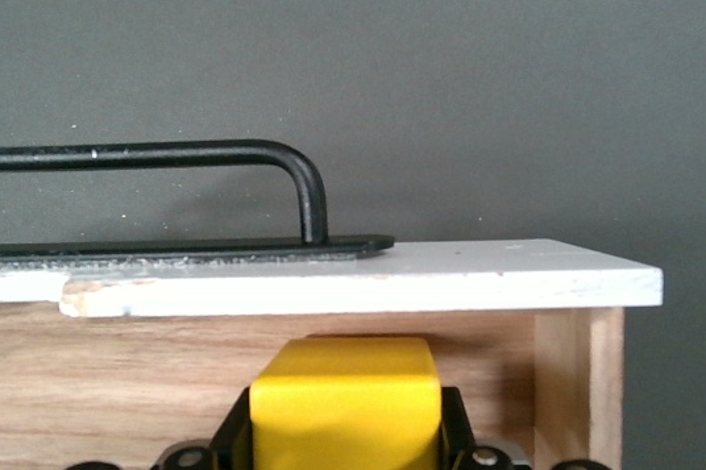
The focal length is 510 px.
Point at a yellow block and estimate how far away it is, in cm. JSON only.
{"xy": [345, 408], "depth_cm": 13.3}
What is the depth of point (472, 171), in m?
0.301
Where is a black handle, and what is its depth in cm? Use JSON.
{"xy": [216, 152], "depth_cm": 14.6}
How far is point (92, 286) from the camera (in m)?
0.117
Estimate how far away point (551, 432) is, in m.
0.169
